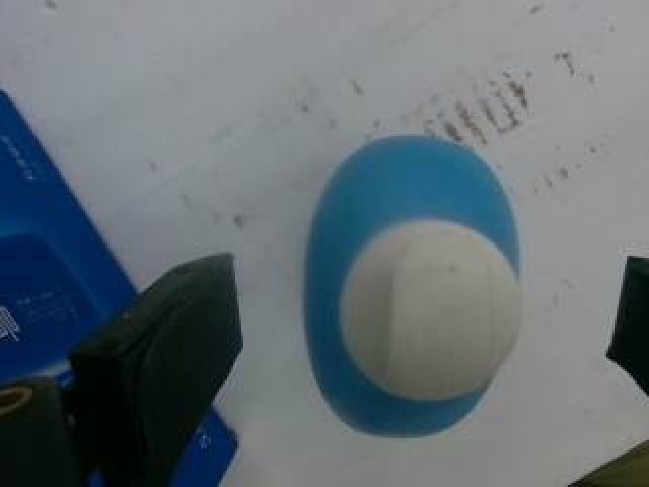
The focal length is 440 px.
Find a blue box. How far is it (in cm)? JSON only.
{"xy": [41, 287], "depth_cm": 19.4}
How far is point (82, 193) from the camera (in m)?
0.253
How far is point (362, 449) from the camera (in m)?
0.281
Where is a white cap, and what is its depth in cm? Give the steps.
Pixel: (430, 301)
Endpoints: (339, 310), (520, 310)
Apparent size = 520 - 339 = 181 px
Real size ≈ 3.1 cm
Depth = focal length · real size / apparent size = 440 · 3.1 / 181 = 7.5 cm
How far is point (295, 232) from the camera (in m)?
0.262
